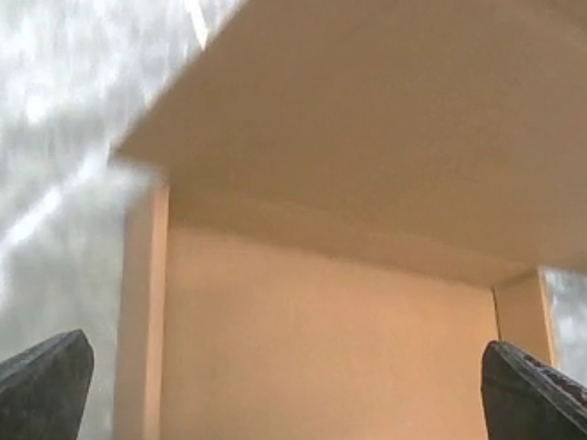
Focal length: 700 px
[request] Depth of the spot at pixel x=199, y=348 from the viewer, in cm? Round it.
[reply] approx. 26 cm
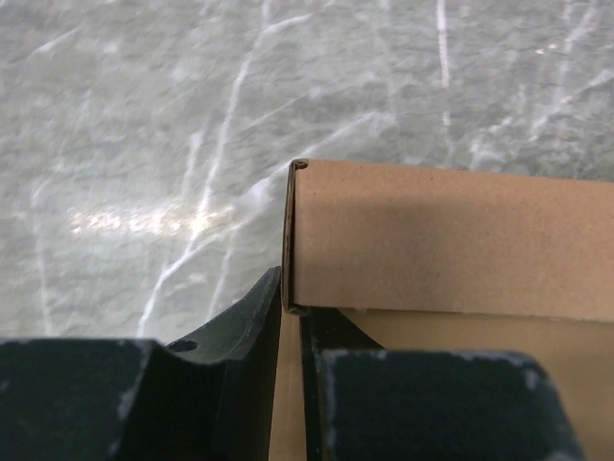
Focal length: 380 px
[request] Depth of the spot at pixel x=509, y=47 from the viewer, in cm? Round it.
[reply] approx. 24 cm
